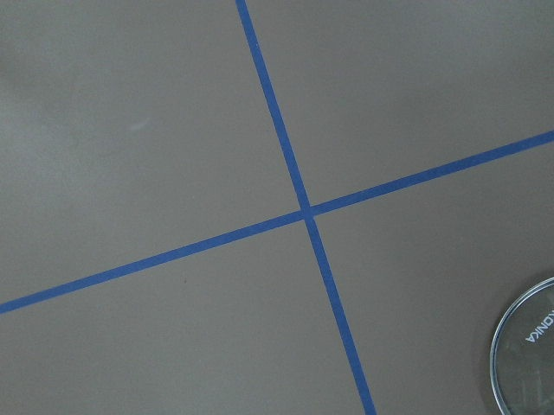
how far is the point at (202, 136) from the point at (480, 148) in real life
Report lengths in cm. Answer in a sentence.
Going straight from the point at (480, 148) to the point at (202, 136) covers 27.8 centimetres.
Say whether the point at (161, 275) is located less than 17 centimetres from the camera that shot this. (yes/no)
no
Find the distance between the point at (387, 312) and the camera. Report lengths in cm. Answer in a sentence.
In camera coordinates, the point at (387, 312) has a depth of 38.8 centimetres.
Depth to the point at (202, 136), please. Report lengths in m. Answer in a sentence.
Seen from the camera, the point at (202, 136) lies at a depth of 0.419 metres.
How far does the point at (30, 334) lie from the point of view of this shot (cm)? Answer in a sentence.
From the viewpoint of this photo, the point at (30, 334) is 42.1 centimetres away.
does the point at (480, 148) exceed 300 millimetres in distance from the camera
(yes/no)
yes
